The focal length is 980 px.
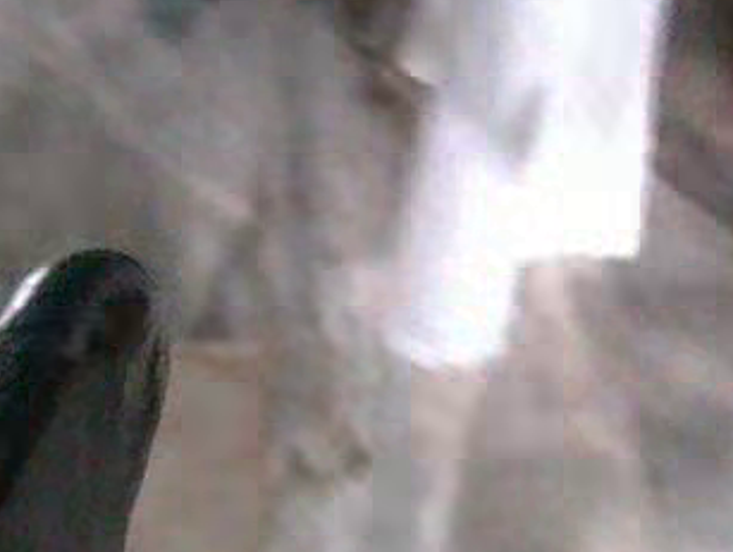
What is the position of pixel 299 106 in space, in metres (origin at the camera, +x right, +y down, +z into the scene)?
(-0.060, -0.154, 0.888)

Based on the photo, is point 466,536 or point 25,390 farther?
point 466,536

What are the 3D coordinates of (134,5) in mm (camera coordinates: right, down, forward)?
(-223, -261, 950)

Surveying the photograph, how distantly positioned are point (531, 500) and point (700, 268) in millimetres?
250

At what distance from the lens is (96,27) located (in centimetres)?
93.5

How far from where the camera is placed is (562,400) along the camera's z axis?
75.8 centimetres

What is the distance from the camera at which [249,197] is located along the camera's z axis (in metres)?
0.848

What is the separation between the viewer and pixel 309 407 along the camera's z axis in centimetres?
76.7

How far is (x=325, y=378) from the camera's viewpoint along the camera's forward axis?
0.777 metres

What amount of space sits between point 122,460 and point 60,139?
836 mm

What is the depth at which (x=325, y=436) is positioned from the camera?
755mm

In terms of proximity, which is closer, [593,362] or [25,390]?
[25,390]

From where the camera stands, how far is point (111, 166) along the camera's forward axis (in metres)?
0.864

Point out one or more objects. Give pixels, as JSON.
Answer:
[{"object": "hanging white garment", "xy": [543, 8]}]

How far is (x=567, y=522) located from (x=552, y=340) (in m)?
0.146

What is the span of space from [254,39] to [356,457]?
0.414 metres

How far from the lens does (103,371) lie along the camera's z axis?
0.268 ft
